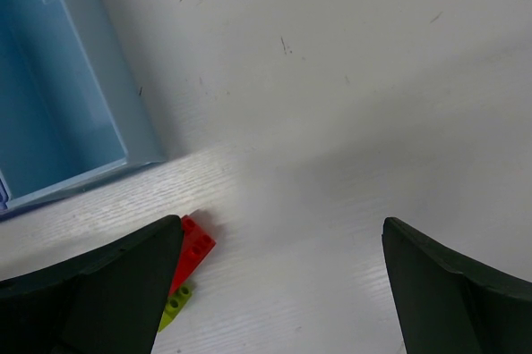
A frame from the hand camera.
[request] Suppose the picture is rotated 270 degrees clockwise. Is the light blue bin @ (63, 102) then in the bottom or top half?
[reply] bottom
[request] Splitting the photo down the middle, which half would be wrong to throw away if the part of the light blue bin @ (63, 102) is needed, right or left?
[reply] left
